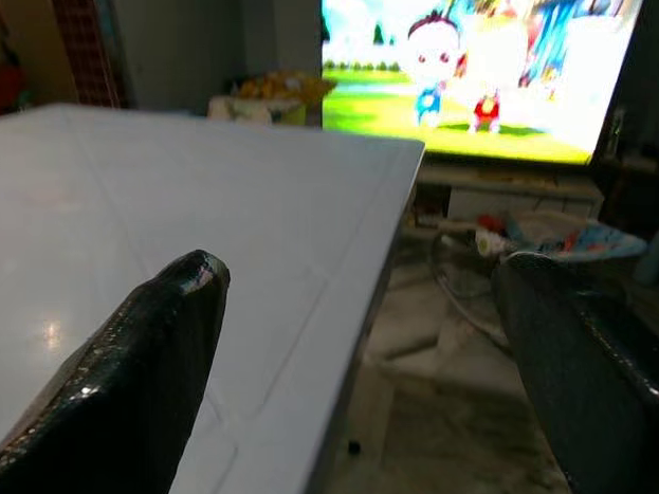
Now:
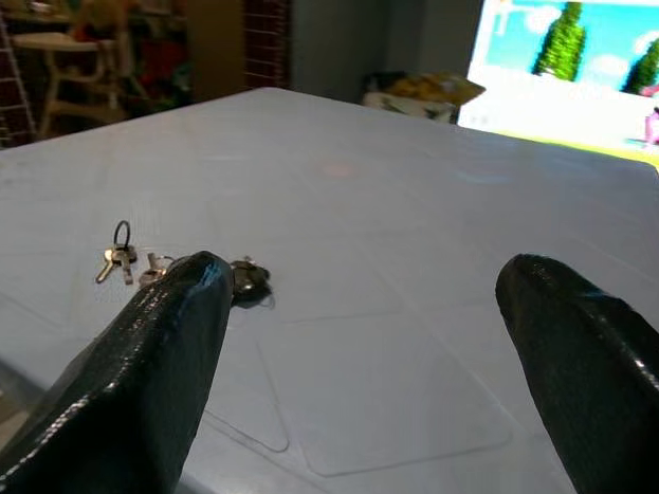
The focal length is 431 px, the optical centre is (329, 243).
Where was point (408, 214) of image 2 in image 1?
[100, 230]
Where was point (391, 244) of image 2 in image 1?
[41, 270]
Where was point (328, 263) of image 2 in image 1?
out of view
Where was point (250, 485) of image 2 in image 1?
out of view
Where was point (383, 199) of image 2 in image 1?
[84, 217]
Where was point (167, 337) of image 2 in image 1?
on the gripper
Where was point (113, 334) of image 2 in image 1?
on the gripper
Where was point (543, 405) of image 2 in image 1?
on the gripper
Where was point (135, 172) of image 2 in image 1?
out of view
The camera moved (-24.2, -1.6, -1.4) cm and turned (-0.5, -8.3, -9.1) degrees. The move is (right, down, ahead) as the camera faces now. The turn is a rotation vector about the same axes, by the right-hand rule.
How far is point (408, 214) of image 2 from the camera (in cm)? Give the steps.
Same point in image 1: (100, 230)
Lens distortion: small
Without the rotation = (100, 230) rotated by (0.5, 8.3, 9.1) degrees = (179, 198)
Disparity in x = 179 - 408 = -229 px
Pixels from centre = 179 - 329 = -150 px
Depth = (focal length * move right - pixels from centre * move ahead) / disparity = (431 * (-24.2) - (-150) * (-1.4)) / (-229) = (-10430.2 - 210) / (-229) = -10640.2 / (-229) = 46.5 cm
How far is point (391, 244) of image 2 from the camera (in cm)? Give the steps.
Same point in image 1: (41, 270)
Lens distortion: small
Without the rotation = (41, 270) rotated by (0.5, 8.3, 9.1) degrees = (123, 227)
Disparity in x = 123 - 391 = -268 px
Pixels from centre = 123 - 329 = -206 px
Depth = (focal length * move right - pixels from centre * move ahead) / disparity = (431 * (-24.2) - (-206) * (-1.4)) / (-268) = (-10430.2 - 288.4) / (-268) = -10718.6 / (-268) = 40.0 cm
